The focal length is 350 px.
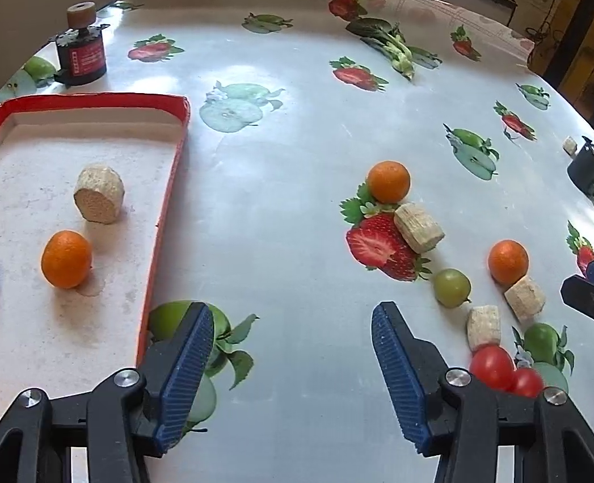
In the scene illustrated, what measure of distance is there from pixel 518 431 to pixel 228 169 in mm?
256

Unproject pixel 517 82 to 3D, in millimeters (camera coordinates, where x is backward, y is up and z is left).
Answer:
(-560, 318, -457)

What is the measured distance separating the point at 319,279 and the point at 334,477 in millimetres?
125

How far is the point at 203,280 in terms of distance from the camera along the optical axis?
0.694 feet

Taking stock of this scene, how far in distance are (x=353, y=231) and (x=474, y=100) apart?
0.360 metres

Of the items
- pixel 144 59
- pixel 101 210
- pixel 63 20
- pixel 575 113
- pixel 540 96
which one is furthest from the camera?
pixel 63 20

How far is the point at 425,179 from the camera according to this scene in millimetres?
308

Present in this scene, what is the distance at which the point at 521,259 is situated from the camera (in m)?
0.233

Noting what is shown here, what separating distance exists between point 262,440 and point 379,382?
7.6cm

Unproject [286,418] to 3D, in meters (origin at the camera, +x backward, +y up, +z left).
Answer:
(-0.172, -0.096, 0.005)

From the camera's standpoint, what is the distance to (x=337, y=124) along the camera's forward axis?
1.088 ft

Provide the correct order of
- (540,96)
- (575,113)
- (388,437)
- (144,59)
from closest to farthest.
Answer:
(388,437), (144,59), (575,113), (540,96)

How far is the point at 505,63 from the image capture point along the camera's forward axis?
1.971ft

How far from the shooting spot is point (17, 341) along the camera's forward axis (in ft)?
0.510

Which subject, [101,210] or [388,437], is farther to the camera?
[101,210]

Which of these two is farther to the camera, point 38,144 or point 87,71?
point 87,71

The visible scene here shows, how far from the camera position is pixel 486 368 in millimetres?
182

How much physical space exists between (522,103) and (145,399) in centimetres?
68.0

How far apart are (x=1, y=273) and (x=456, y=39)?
0.804m

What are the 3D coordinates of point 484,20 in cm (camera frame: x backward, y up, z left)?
(-54.8, 45.7, -40.1)

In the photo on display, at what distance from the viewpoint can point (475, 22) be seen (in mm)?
554

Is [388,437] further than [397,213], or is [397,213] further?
[397,213]

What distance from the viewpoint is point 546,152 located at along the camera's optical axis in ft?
1.348
